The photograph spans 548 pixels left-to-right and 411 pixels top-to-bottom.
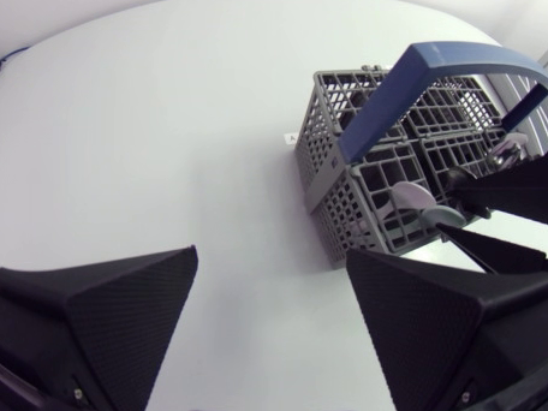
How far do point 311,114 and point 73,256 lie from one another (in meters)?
0.287

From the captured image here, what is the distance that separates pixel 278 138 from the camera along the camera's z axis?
30.8 cm

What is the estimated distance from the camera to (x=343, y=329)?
249 millimetres

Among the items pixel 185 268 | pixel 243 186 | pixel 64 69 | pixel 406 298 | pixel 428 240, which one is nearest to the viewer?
pixel 406 298

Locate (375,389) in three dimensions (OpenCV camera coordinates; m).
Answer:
(0.108, 0.200, 0.229)

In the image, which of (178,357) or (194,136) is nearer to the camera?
(178,357)

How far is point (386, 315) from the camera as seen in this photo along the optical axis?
0.077 meters

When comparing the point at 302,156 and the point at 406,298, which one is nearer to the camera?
the point at 406,298

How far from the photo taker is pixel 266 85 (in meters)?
0.333

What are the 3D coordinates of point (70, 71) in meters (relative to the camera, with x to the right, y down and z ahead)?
(-0.336, -0.213, 0.313)

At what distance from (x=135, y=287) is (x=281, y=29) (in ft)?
1.447

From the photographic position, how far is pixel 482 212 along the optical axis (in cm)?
15.0

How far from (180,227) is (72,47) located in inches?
16.33

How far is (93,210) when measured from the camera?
256 millimetres

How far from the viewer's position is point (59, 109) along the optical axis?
28.9 cm

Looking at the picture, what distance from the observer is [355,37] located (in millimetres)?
394

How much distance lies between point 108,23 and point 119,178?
0.348m

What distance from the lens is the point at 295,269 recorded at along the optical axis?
0.264 metres

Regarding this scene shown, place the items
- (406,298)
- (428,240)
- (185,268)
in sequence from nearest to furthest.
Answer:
(406,298) < (185,268) < (428,240)

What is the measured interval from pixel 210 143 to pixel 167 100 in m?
0.091

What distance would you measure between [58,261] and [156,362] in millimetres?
254

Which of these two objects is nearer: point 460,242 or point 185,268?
point 185,268

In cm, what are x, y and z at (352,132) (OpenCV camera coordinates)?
(4.7, -4.3, 15.5)
